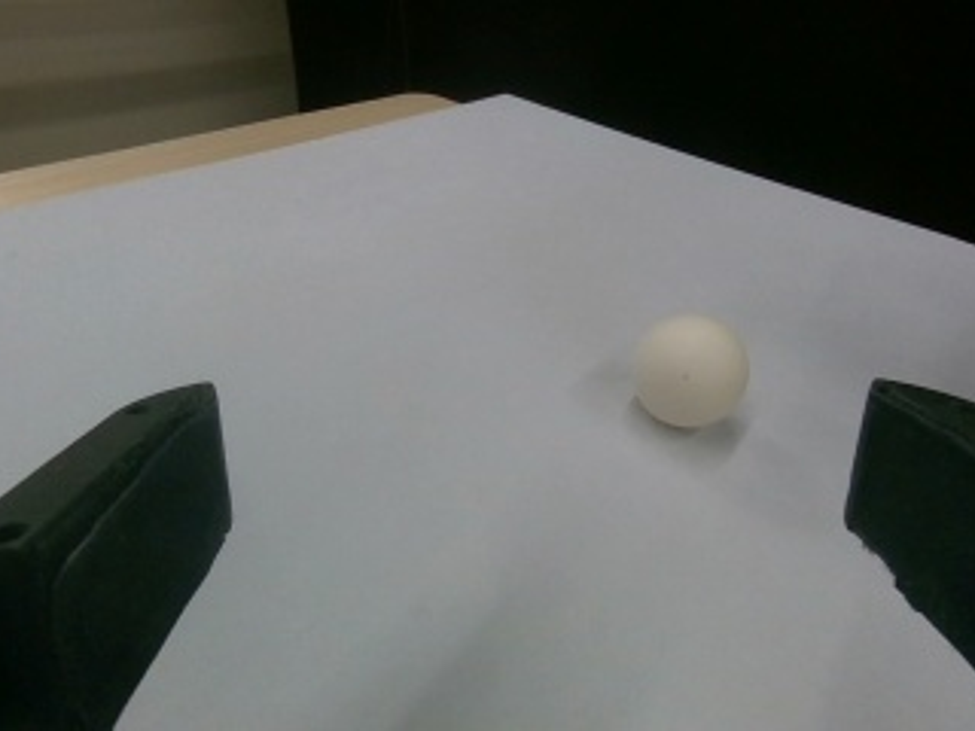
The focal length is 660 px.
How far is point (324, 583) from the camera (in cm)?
17.9
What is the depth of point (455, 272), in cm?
32.0
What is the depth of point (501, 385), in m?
0.254
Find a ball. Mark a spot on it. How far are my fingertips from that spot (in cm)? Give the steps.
Where the fingertips would meet: at (525, 409), depth ≈ 11.4 cm
Ball: at (690, 367), depth ≈ 21.9 cm
Forward = object depth - fingertip depth = 21.9 - 11.4 = 10.5 cm
Right of the fingertips ≈ 6.4 cm
Down from the fingertips ≈ -0.7 cm
Straight-line distance = √(forward² + right² + down²) = √(10.5² + 6.4² + (-0.7)²) = 12.3 cm
